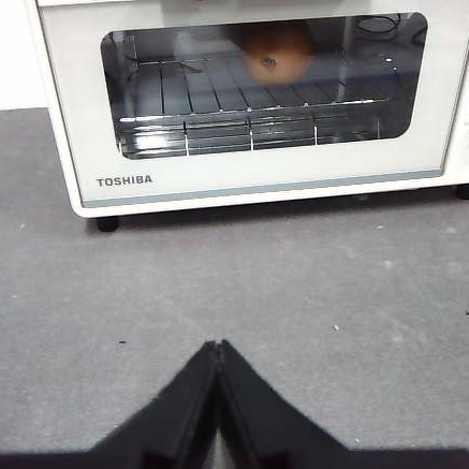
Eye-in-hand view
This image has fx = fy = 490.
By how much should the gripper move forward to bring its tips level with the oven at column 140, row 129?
Around 10.3 in.
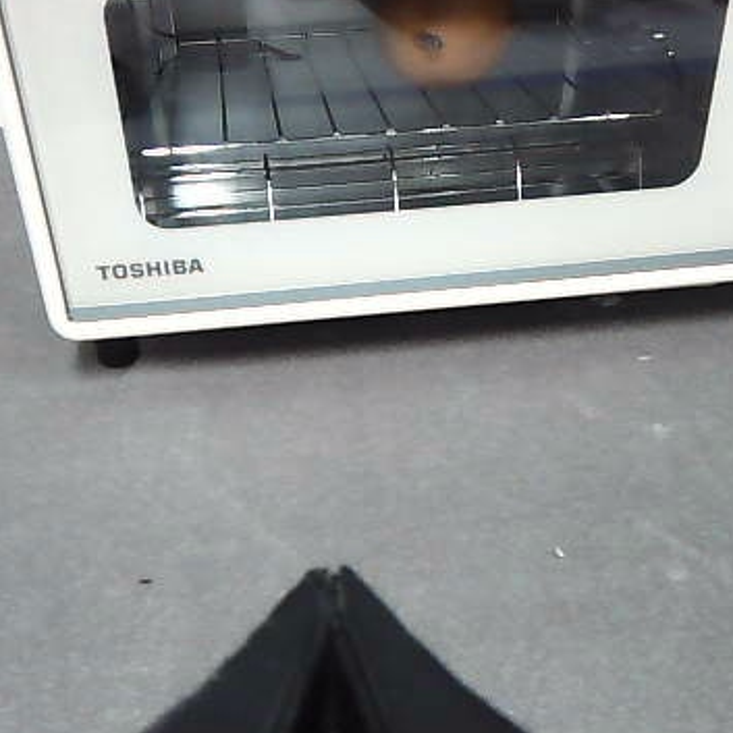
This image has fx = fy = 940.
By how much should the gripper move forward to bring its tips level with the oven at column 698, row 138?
Around 11.0 in.
